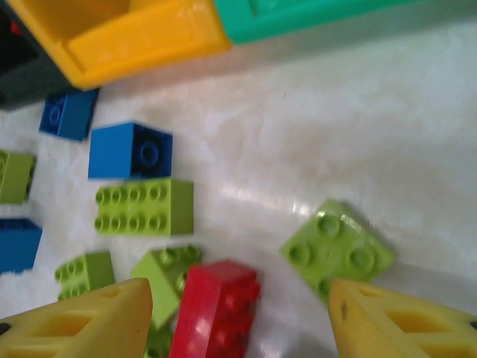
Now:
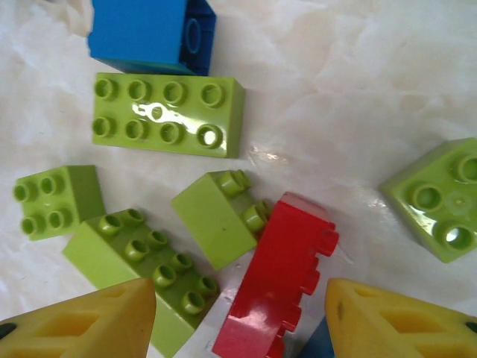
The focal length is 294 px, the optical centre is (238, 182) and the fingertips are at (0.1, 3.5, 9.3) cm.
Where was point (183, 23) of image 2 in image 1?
[132, 148]
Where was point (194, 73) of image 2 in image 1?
[151, 178]
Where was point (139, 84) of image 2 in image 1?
[117, 192]
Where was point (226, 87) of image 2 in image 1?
[166, 185]
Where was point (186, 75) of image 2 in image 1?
[147, 180]
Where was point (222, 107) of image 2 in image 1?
[164, 199]
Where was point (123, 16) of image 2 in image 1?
[102, 149]
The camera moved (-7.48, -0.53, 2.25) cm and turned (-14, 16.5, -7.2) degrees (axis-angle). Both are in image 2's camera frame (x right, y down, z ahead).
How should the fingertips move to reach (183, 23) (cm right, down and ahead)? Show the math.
Same point in image 1: (132, 148)
Lens distortion: small
Without the rotation = (132, 148) rotated by (14, -16.5, 7.2) degrees = (20, 35)
Disparity in x = 20 − 183 = -163 px
Pixels from centre = 20 − 238 = -218 px
Depth = (focal length × move right − pixels from centre × move ahead) / disparity = (294 × (-7.48) − (-218) × 2.25) / (-163) = (-2199.12 − (-490.5)) / (-163) = -1708.62 / (-163) = 10.5 cm
Right of the camera = (x − centre x) × depth / focal length = (183 − 238) × 10.5 / 294 = -2.0 cm
Down from the camera = (y − centre y) × depth / focal length = (23 − 182) × 10.5 / 294 = -5.7 cm
Offset = (right, down, depth) − fingertips = (-2.0, -5.7, 10.5) − (0.1, 3.5, 9.3) = (-2.1, -9.2, 1.2) cm
Would the fingertips close on that exact spot? no
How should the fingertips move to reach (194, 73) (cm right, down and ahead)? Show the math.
Same point in image 1: (151, 178)
Lens distortion: small
Without the rotation = (151, 178) rotated by (14, -16.5, 7.2) degrees = (47, 79)
Disparity in x = 47 − 194 = -147 px
Pixels from centre = 47 − 238 = -191 px
Depth = (focal length × move right − pixels from centre × move ahead) / disparity = (294 × (-7.48) − (-191) × 2.25) / (-147) = (-2199.12 − (-429.75)) / (-147) = -1769.37 / (-147) = 12.0 cm
Right of the camera = (x − centre x) × depth / focal length = (194 − 238) × 12.0 / 294 = -1.8 cm
Down from the camera = (y − centre y) × depth / focal length = (73 − 182) × 12.0 / 294 = -4.4 cm
Offset = (right, down, depth) − fingertips = (-1.8, -4.4, 12.0) − (0.1, 3.5, 9.3) = (-1.9, -7.9, 2.7) cm
Would the fingertips close on that exact spot? no
